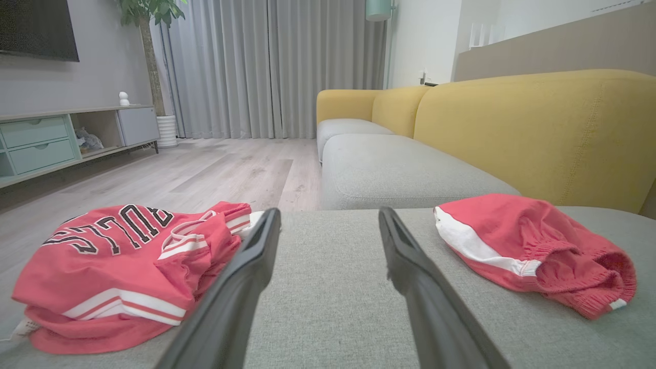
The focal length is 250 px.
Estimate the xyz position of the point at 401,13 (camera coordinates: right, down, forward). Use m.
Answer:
(0.825, -2.038, 2.745)

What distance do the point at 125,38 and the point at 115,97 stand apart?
695 mm

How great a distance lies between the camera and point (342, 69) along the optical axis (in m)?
3.445

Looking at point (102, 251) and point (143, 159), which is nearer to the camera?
point (102, 251)

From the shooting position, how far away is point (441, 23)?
6.111ft

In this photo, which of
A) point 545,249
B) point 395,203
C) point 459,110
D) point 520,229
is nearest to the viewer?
point 545,249

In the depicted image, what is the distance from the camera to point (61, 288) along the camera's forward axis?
0.708 feet

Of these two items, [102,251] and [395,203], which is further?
[395,203]

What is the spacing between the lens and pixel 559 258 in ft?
0.845

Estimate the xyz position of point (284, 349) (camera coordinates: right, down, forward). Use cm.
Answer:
(-3.7, 13.0, 20.8)

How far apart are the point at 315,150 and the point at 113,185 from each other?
72.70 inches

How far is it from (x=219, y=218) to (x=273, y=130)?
3.565 metres

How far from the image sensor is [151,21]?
9.162 feet

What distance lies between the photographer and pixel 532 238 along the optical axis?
0.277 m

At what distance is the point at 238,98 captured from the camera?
347.6 cm

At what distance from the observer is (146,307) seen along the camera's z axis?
0.204 metres

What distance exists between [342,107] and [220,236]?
2.753 meters

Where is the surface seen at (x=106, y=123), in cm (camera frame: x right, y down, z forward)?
(-188.6, -61.7, 206.4)

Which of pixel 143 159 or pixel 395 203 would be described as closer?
pixel 395 203

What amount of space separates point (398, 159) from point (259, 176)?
1281 millimetres

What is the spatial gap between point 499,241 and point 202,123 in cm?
397.1

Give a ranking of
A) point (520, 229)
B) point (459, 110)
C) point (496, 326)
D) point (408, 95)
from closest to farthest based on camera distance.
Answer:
point (496, 326) < point (520, 229) < point (459, 110) < point (408, 95)

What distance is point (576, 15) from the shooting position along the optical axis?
1100mm
